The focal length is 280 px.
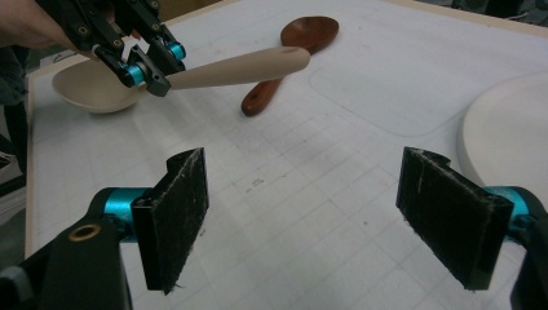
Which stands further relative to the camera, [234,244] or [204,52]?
[204,52]

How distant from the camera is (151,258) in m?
0.07

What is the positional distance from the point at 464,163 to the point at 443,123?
49 mm

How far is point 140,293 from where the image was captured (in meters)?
0.17

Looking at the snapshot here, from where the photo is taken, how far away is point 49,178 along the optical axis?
25.8cm

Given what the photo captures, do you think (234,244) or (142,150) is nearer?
(234,244)

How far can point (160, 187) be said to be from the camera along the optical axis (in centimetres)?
7.5

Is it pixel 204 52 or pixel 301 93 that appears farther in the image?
pixel 204 52

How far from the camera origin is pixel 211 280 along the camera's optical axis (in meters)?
0.17

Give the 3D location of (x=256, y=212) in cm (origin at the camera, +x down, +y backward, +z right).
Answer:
(4.1, -19.8, -1.3)

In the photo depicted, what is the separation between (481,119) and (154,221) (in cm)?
23.9

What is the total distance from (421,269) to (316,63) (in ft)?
0.81

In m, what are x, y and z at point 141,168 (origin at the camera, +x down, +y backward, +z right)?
(0.013, -0.249, -0.118)

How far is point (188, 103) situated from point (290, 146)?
140mm

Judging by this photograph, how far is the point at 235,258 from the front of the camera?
0.18m

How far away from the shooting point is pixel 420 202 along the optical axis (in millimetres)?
90

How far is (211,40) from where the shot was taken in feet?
1.40

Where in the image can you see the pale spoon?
(239,63)
